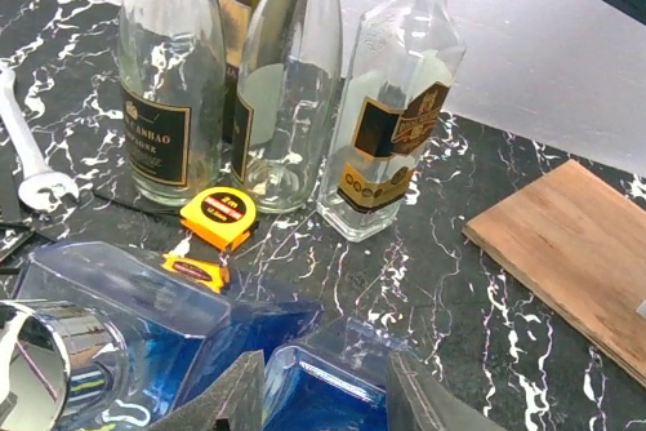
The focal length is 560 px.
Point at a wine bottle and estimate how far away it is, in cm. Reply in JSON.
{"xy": [170, 54], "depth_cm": 40.1}
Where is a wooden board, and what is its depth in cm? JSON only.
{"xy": [570, 236], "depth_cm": 58.3}
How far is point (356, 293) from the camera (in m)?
0.490
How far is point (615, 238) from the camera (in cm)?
59.9
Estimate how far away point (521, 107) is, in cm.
69.3
